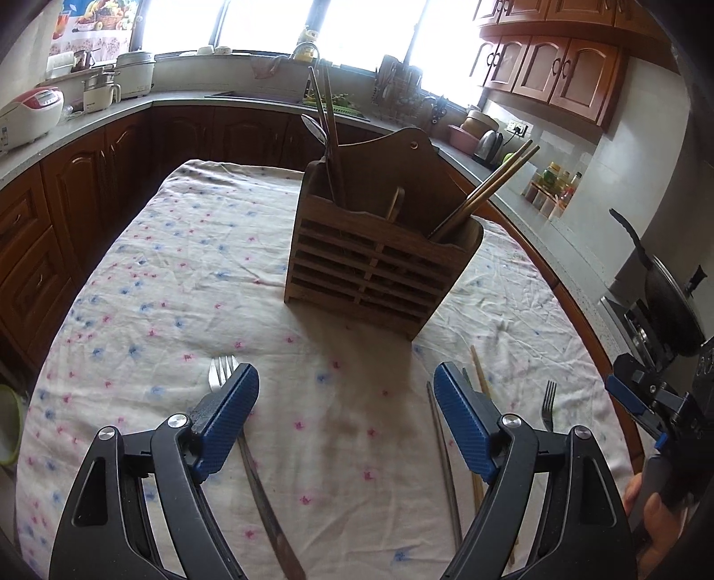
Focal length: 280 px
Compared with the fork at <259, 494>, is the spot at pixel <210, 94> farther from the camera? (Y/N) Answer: Y.
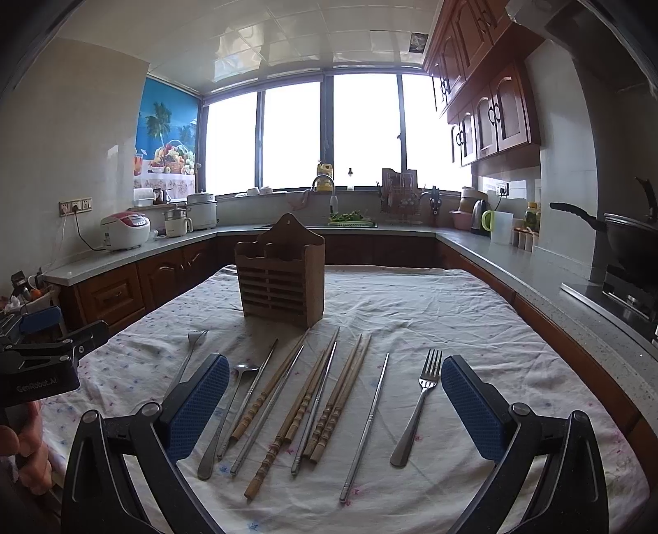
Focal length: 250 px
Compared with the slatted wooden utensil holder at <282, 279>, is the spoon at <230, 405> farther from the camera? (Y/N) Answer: N.
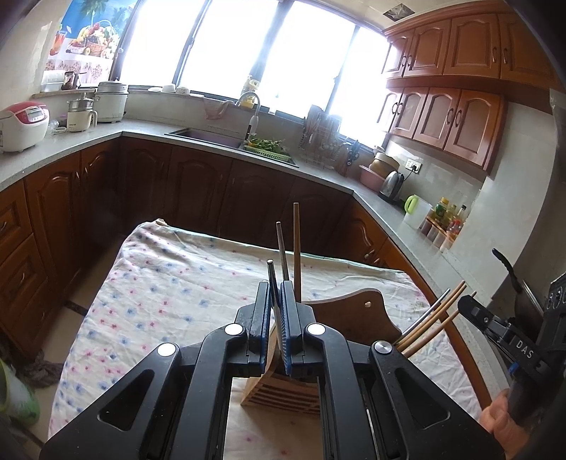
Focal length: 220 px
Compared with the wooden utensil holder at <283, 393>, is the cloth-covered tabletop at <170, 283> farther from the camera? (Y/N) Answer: Y.
